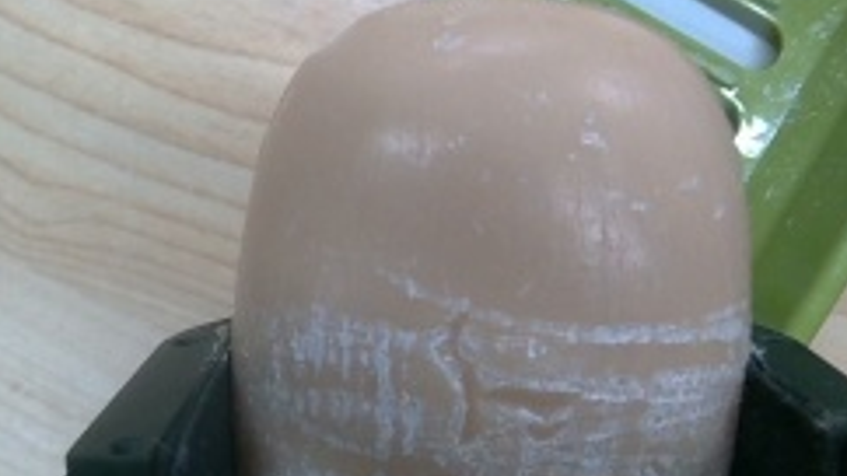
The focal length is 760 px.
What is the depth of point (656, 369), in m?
0.07
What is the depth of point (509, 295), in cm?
7.0
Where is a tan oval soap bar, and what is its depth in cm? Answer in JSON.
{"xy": [495, 299], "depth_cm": 7.0}
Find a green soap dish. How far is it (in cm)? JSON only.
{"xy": [841, 26], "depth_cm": 15.7}
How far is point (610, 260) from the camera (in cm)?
7.0
